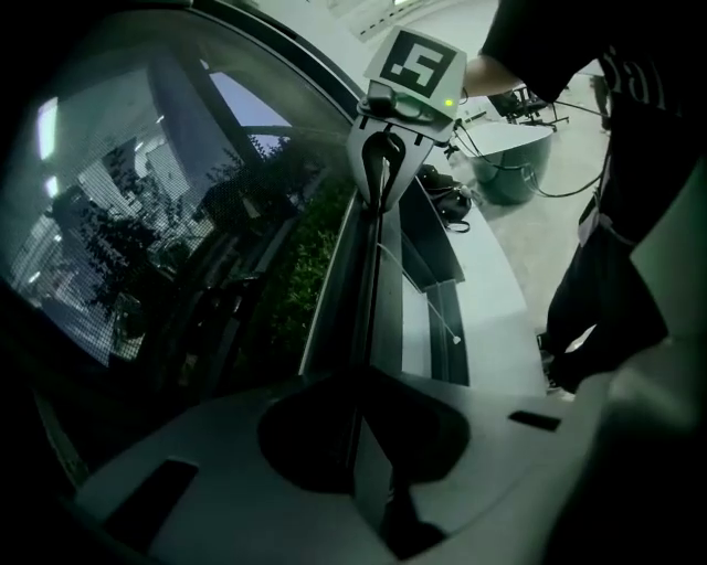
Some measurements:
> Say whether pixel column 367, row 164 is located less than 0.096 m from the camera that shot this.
no
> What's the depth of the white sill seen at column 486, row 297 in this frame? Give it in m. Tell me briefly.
0.661 m or so.
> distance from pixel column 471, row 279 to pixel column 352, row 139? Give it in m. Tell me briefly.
Roughly 0.835 m.
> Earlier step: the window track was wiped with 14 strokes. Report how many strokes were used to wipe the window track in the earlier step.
The window track was wiped with 14 strokes.
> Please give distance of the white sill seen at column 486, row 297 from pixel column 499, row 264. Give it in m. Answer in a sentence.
It comes to 0.202 m.
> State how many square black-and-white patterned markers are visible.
There is one black-and-white patterned marker.
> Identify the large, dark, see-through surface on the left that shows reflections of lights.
It is a glass window pane.
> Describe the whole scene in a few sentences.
A gripper's wide-angle view looks along a window frame, with dark glass showing greenery and reflected lights on the left. On the right is a bright room where a person in dark clothes stands on a pale floor. Another gripper-like device with a black-and-white marker is held near the top of the frame.
